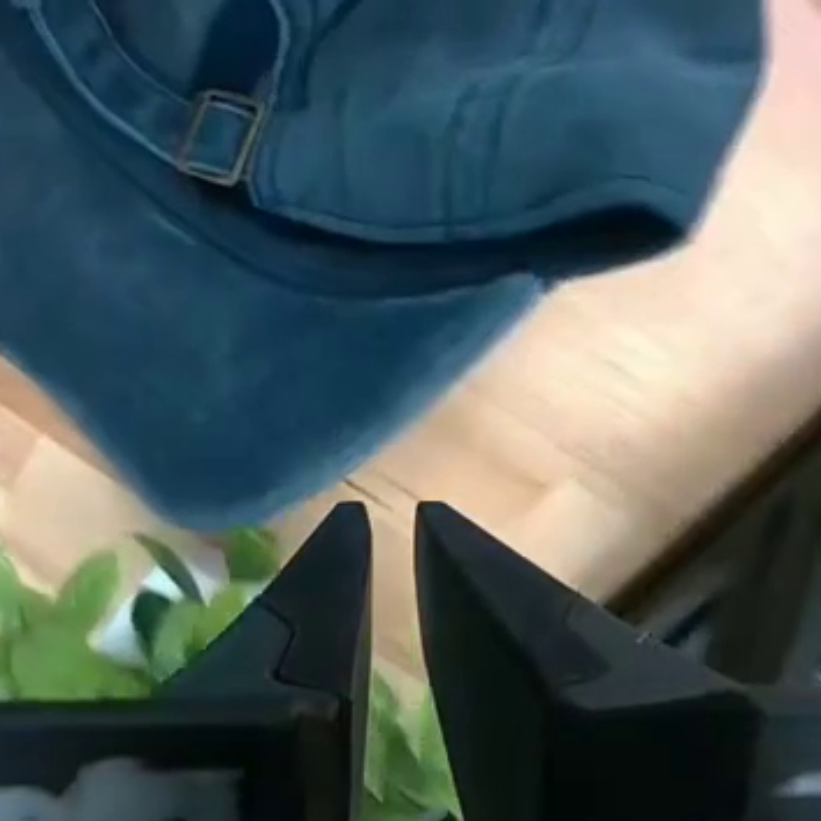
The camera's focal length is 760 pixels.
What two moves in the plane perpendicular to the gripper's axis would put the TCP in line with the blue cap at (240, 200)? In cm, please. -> left by 3.3 cm, up by 4.1 cm
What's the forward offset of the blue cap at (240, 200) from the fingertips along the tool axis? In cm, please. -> approx. 9.1 cm
